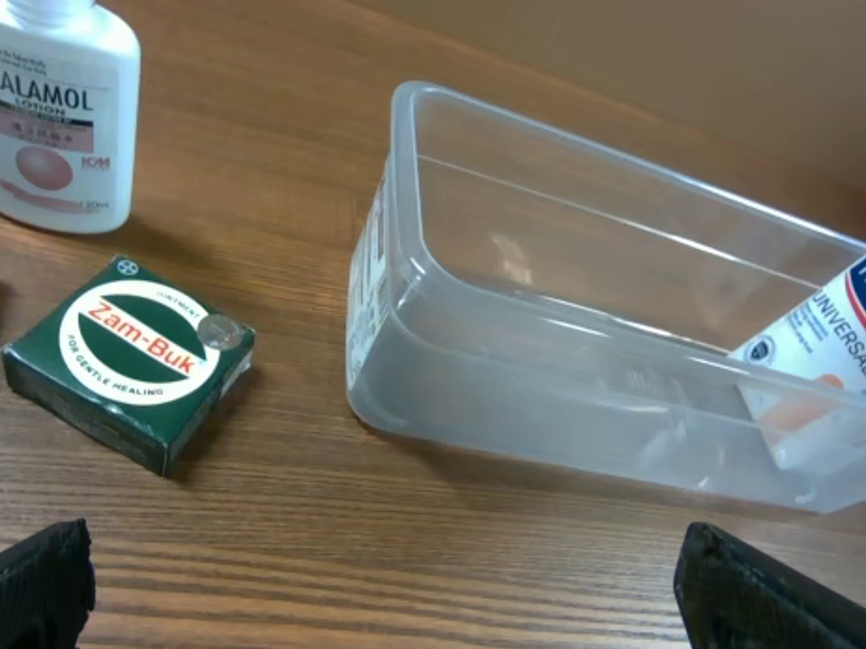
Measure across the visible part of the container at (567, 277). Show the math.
Actual size ≈ 15.3 cm
Edges: (637, 478), (712, 188)
Size in the image = √((712 - 637)² + (478 - 188)²) = 300 px
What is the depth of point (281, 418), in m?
0.254
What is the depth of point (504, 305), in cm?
19.6
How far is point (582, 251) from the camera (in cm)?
34.2
